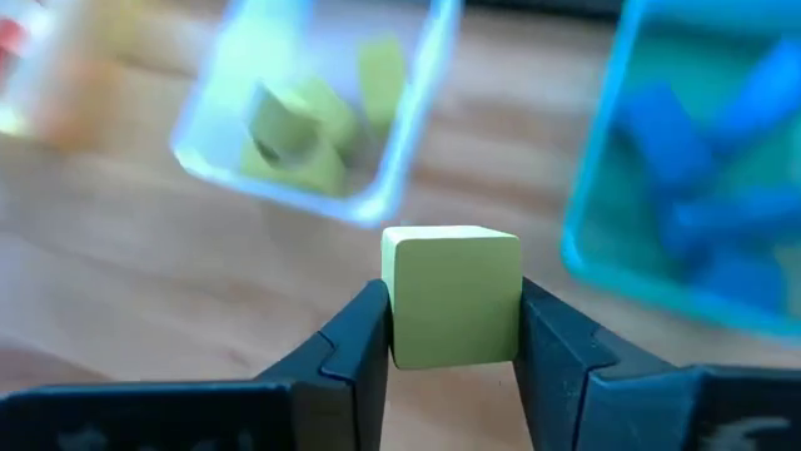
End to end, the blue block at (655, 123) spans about 0.062 m.
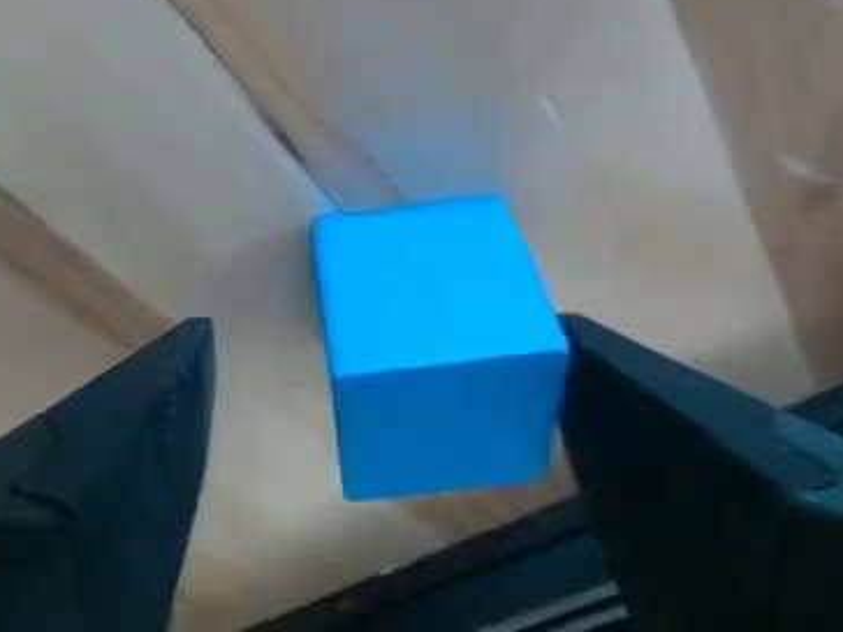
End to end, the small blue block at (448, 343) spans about 0.040 m.
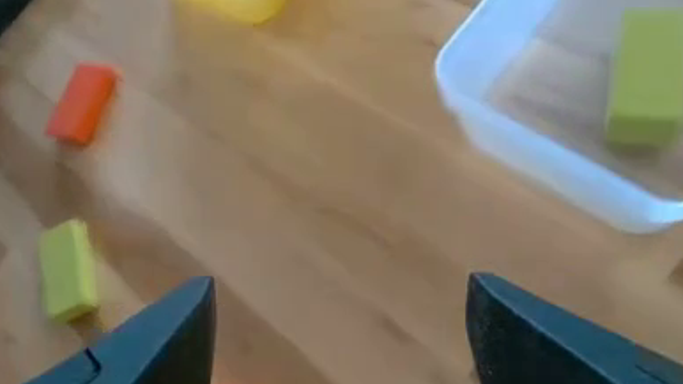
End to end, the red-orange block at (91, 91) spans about 0.062 m.
